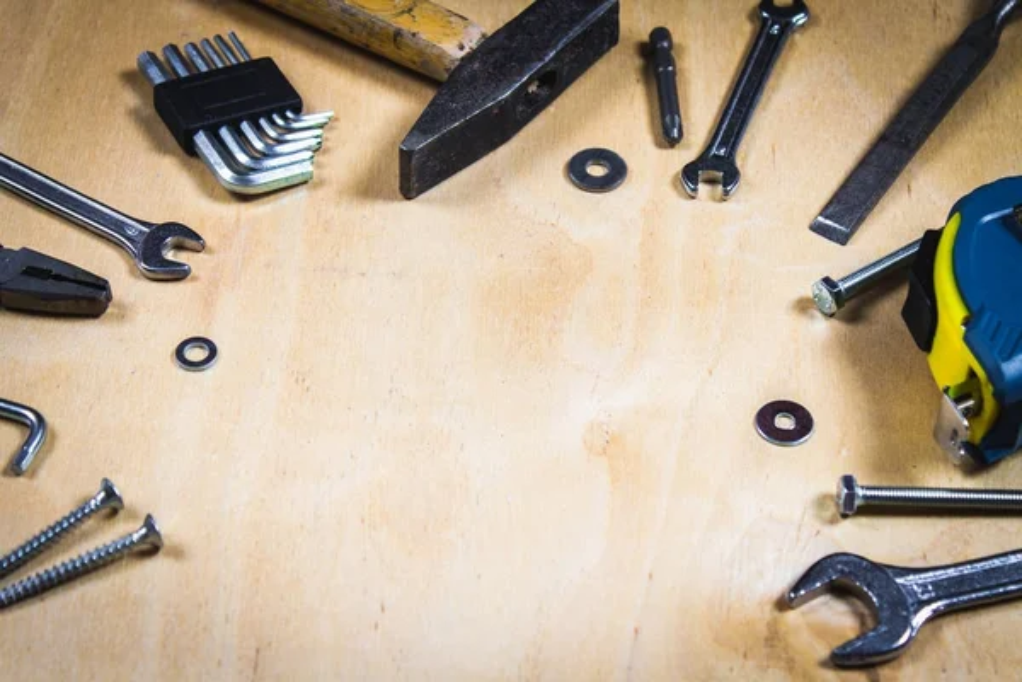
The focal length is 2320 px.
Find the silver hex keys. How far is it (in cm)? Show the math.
Pixel: (235, 115)
Edges: (145, 52), (310, 174)
Span in the image = sqrt((310 - 145)^2 + (174 - 52)^2) = 205 px
True span ≈ 7.5 cm
Distance from the camera = focal length * true span / span in the image = 2320 * 7.5 / 205 = 84.9 cm
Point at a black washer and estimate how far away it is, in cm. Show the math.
Pixel: (602, 161)
Edges: (568, 169), (627, 171)
Span in the image = sqrt((627 - 568)^2 + (171 - 169)^2) = 59 px
True span ≈ 2.2 cm
Distance from the camera = focal length * true span / span in the image = 2320 * 2.2 / 59 = 86.5 cm
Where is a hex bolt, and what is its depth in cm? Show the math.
Pixel: (861, 280)
Edges: (816, 304), (922, 242)
Span in the image = sqrt((922 - 816)^2 + (304 - 242)^2) = 123 px
True span ≈ 4.2 cm
Distance from the camera = focal length * true span / span in the image = 2320 * 4.2 / 123 = 79.2 cm
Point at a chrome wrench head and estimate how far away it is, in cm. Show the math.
Pixel: (872, 595)
Edges: (818, 561), (903, 648)
Span in the image = sqrt((903 - 818)^2 + (648 - 561)^2) = 122 px
True span ≈ 3.8 cm
Distance from the camera = focal length * true span / span in the image = 2320 * 3.8 / 122 = 72.3 cm
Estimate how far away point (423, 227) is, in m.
0.820
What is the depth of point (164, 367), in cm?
77.3
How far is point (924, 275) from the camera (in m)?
0.760
